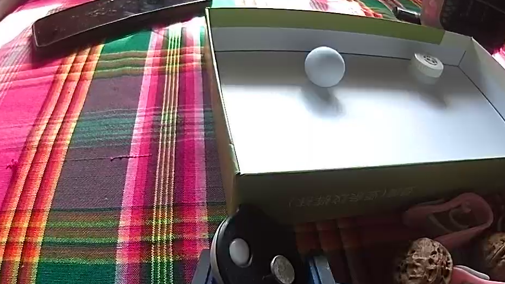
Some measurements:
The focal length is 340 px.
- Range to the white ball @ (326, 66)? Roughly is fine.
- 0.20 meters
- With the gripper opened to 0.056 meters, will the white ball @ (326, 66) fit between the fingers?
- yes
- If I'm looking through this camera, how far away is the phone? Roughly is fine.
- 0.26 meters
